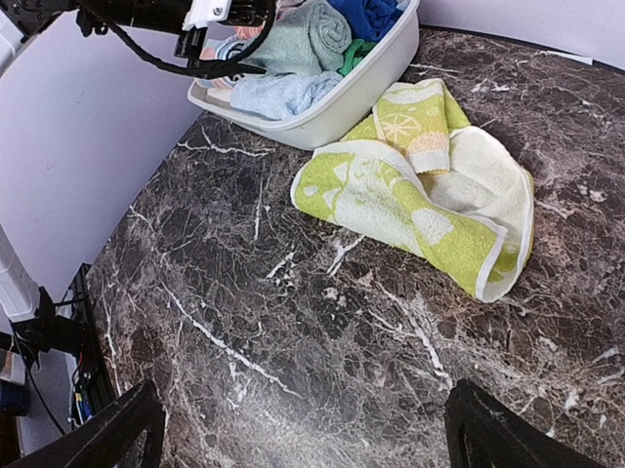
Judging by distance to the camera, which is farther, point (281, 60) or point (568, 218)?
point (281, 60)

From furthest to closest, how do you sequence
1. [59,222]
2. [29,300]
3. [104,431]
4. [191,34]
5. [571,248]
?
1. [59,222]
2. [29,300]
3. [191,34]
4. [571,248]
5. [104,431]

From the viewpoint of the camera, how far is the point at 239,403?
0.979 feet

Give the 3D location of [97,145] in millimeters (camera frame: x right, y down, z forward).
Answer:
(-412, -178, 565)

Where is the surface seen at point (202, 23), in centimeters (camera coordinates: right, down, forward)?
(-8.9, -18.6, 24.6)

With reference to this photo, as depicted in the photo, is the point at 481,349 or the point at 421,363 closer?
the point at 481,349

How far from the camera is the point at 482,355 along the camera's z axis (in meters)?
0.21

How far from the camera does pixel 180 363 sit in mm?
363

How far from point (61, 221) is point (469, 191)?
73.4cm

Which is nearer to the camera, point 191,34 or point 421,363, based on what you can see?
point 421,363

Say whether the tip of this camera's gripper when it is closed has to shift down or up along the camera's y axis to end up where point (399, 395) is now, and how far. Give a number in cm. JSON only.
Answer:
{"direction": "down", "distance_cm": 7.2}

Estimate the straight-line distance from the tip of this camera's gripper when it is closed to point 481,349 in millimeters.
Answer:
181

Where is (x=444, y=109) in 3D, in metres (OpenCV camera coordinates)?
(0.142, -0.126, 0.300)

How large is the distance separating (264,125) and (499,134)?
0.785ft

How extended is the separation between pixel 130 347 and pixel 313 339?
305 millimetres

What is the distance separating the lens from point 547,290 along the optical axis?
0.20 m

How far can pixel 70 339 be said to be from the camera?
0.47 m

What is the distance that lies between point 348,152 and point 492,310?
203 millimetres

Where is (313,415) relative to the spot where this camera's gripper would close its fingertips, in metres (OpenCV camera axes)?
(0.009, 0.102, 0.163)

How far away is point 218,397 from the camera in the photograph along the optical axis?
1.031ft

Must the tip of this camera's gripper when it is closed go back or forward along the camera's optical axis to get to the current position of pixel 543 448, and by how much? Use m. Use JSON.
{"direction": "back", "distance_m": 0.043}

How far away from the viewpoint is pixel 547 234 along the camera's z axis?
0.718ft

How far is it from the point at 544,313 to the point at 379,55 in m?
0.28

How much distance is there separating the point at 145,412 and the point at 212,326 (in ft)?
0.95

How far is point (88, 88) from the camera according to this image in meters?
0.51

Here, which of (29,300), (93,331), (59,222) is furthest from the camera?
(59,222)

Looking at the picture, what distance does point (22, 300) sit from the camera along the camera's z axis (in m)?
0.38
